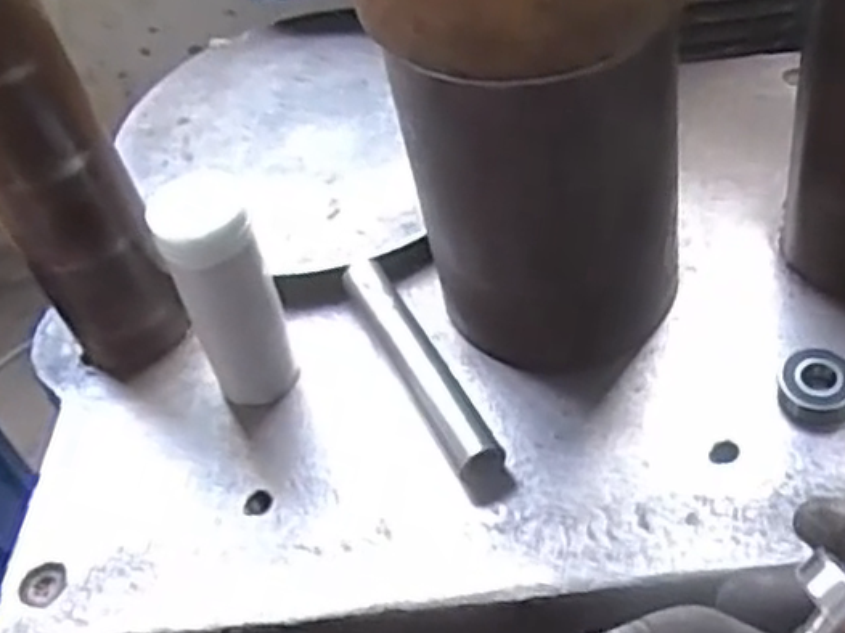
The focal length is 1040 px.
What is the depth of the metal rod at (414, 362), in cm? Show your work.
Endpoints: (348, 265), (495, 488)
Actual size ~ 13.8 cm
Apparent size = sqrt((495 - 348)**2 + (488 - 265)**2) = 267 px
Distance = focal length * actual size / apparent size = 1040 * 13.8 / 267 = 53.8 cm
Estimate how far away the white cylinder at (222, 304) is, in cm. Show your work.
Endpoints: (180, 177), (273, 404)
Actual size ~ 12.1 cm
Apparent size = sqrt((273 - 180)**2 + (404 - 177)**2) = 245 px
Distance = focal length * actual size / apparent size = 1040 * 12.1 / 245 = 51.4 cm
